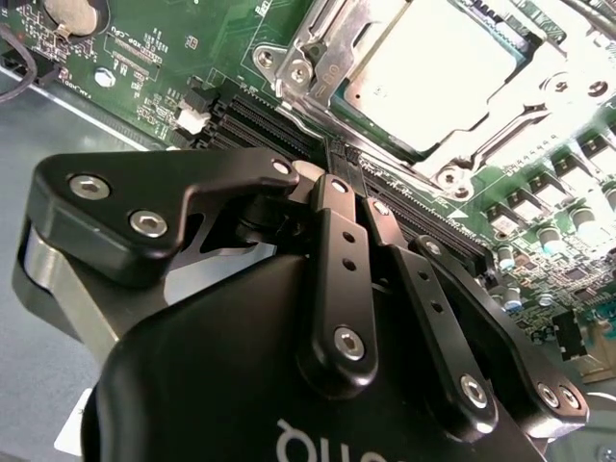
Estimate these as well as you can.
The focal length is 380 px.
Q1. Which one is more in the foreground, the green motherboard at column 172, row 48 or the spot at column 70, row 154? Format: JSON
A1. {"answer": "spot at column 70, row 154"}

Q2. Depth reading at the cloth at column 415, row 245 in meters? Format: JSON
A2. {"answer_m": null}

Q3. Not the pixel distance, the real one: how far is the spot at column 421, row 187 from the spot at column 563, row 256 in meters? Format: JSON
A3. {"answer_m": 0.078}

